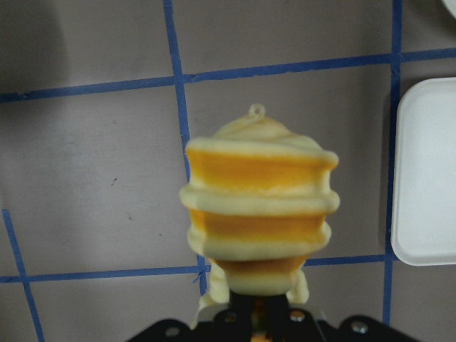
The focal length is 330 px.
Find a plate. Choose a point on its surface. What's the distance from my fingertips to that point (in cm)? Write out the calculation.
Where the fingertips would meet: at (253, 290), depth ≈ 16.0 cm
Plate: at (423, 227), depth ≈ 40.5 cm
Ahead = object depth - fingertip depth = 40.5 - 16.0 = 24.5 cm
Right of the fingertips ≈ 22.6 cm
Down from the fingertips ≈ 1.2 cm
Total distance = √(ahead² + right² + down²) = √(24.5² + 22.6² + 1.2²) = 33.4 cm
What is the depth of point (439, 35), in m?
0.35
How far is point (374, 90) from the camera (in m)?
0.37
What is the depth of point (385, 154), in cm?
38.6
